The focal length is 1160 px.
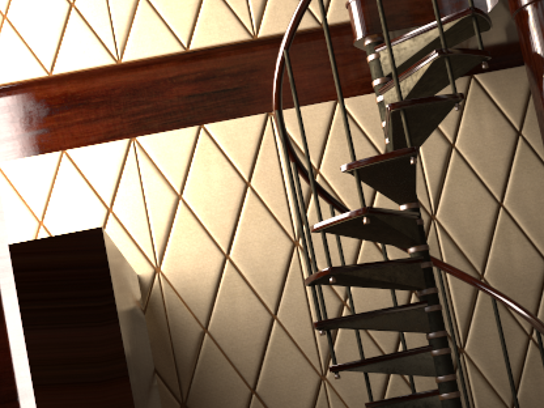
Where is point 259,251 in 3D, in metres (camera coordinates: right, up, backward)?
(-0.05, -0.21, -4.97)

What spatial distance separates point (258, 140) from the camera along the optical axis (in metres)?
5.06

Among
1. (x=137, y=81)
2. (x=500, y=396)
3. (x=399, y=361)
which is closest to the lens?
(x=399, y=361)

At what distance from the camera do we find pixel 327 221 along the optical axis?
416 cm

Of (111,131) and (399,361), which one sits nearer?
(399,361)

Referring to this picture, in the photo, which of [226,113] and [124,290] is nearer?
[124,290]

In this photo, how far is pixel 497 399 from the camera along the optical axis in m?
4.87

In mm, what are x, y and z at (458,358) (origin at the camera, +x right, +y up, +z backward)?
(770, -640, -4751)

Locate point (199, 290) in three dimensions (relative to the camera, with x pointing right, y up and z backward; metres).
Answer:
(-0.31, -0.37, -4.93)

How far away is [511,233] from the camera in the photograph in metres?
5.01

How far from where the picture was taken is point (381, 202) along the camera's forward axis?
16.5ft

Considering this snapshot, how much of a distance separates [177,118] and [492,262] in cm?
152

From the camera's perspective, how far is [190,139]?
16.6 feet

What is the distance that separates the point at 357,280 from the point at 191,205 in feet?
3.30

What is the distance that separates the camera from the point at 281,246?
498cm

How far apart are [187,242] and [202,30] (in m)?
0.94

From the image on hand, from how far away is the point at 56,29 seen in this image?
5.13 meters

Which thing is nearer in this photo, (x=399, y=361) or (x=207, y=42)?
(x=399, y=361)

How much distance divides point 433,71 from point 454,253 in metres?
1.03

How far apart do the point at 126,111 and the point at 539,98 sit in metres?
1.86

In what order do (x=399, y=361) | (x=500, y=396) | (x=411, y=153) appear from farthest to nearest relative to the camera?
(x=500, y=396), (x=399, y=361), (x=411, y=153)

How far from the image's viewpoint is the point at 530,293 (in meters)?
4.96

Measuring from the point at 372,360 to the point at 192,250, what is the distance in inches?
38.7
